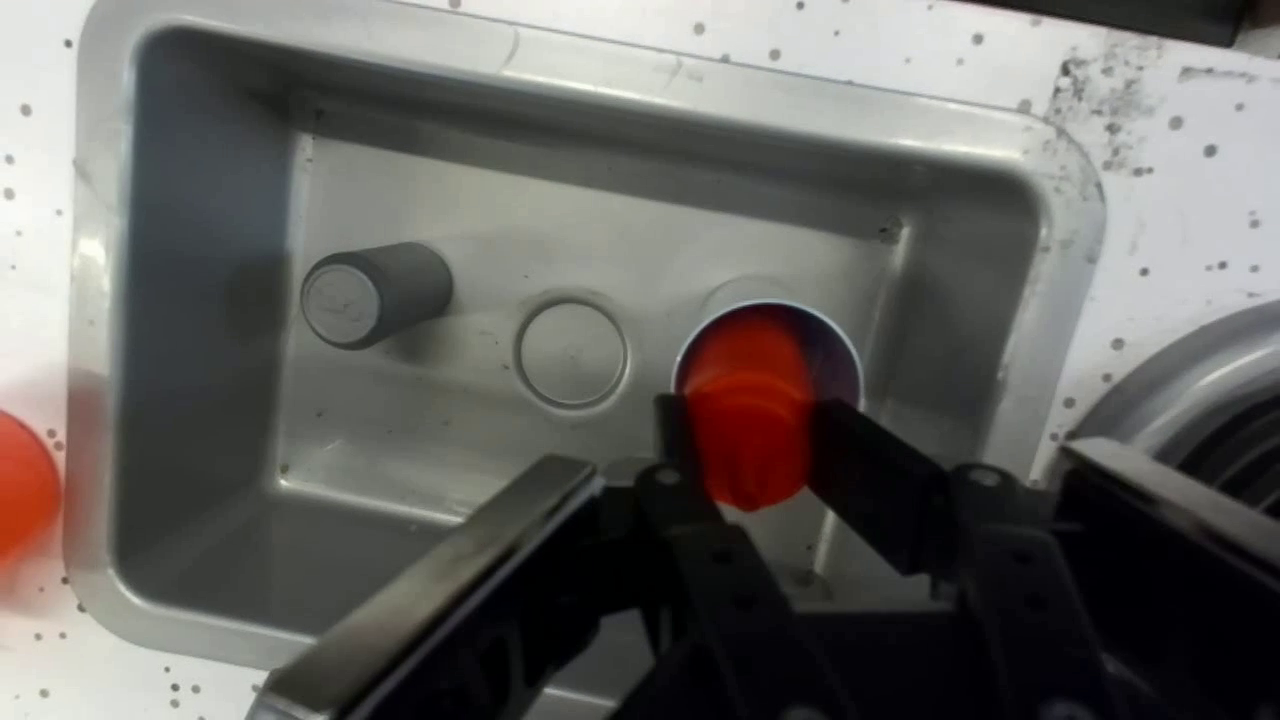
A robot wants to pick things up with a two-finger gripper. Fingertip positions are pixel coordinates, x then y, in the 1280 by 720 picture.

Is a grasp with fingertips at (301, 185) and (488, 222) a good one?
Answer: No

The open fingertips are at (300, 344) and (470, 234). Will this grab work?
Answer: Yes

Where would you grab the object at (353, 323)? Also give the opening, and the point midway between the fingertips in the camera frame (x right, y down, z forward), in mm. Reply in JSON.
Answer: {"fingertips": [[365, 216], [409, 368]], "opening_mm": 50, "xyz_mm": [-80, -21, 234]}

